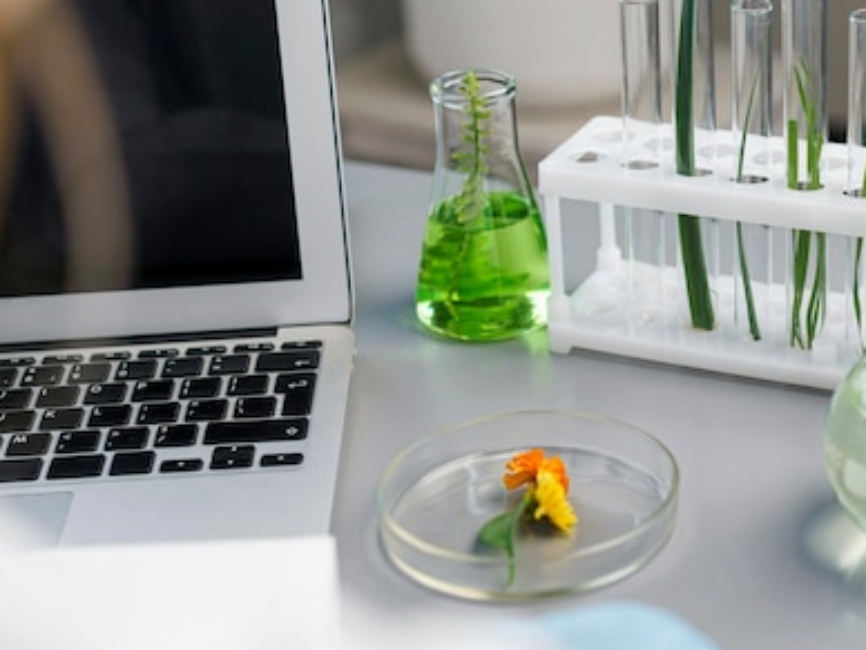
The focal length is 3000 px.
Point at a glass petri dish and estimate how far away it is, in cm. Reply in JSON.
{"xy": [476, 494], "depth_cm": 110.0}
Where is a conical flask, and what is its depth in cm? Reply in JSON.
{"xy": [480, 217], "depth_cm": 121.7}
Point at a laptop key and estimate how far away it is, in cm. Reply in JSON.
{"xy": [255, 432], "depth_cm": 113.9}
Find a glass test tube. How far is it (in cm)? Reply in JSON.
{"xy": [802, 117], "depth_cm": 115.3}
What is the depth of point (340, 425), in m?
1.144
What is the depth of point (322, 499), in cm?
110.1
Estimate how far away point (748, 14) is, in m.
1.157
